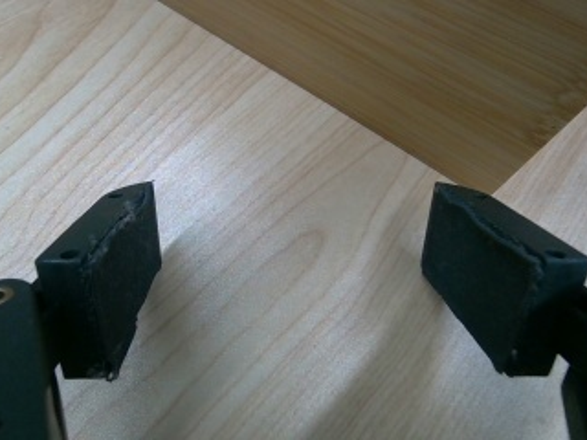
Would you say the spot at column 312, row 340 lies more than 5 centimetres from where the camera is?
Yes.
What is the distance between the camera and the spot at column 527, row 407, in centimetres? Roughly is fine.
Somewhere near 9 centimetres.
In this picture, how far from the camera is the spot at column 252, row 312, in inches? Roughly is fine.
4 inches.
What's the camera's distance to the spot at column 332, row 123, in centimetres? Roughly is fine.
The spot at column 332, row 123 sits about 12 centimetres away.
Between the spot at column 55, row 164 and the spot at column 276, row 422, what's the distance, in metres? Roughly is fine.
My estimate is 0.09 metres.
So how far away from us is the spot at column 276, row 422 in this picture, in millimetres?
Around 87 millimetres.
